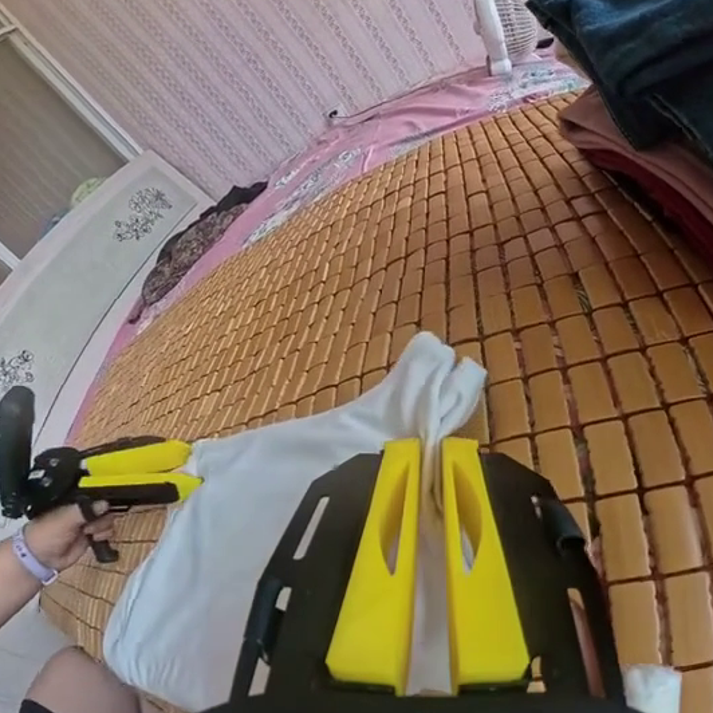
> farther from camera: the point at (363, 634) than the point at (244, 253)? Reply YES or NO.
NO
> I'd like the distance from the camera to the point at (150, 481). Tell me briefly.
The point at (150, 481) sits 299 mm from the camera.
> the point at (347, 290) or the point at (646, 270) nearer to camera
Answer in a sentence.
Looking at the point at (347, 290) and the point at (646, 270), the camera sits closer to the point at (646, 270).
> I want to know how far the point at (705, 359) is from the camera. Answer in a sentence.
Measured from the camera, the point at (705, 359) is 135 mm away.
